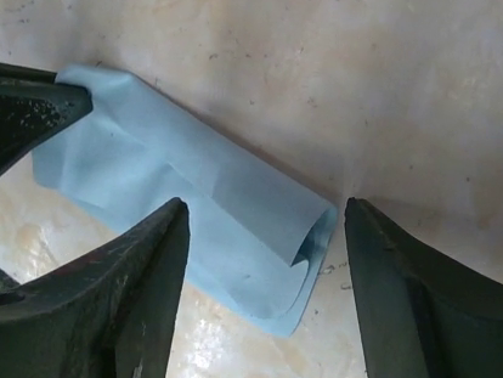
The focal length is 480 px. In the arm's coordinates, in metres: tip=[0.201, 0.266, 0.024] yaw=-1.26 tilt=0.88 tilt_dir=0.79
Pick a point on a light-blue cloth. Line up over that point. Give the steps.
Light-blue cloth: pixel (137, 153)
Spot straight below the gripper: (277, 203)
Gap right in the image ~ -0.069 m
Gap up in the image ~ 0.011 m
Image right, in the arm's axes = (cos(yaw), sin(yaw)) = (cos(-1.26), sin(-1.26)) = (0.306, -0.952)
Image up, in the arm's axes = (-sin(yaw), cos(yaw)) = (0.952, 0.306)
Move = gap right * image right + gap up * image up = -0.069 * (0.306, -0.952) + 0.011 * (0.952, 0.306) = (-0.011, 0.069) m
Target = tip + move = (0.201, 0.266) + (-0.011, 0.069) = (0.190, 0.335) m
Distance to move = sqrt((-0.011)**2 + 0.069**2) = 0.070 m
Already lined up (within 0.02 m)? 0.070 >= 0.02, so no
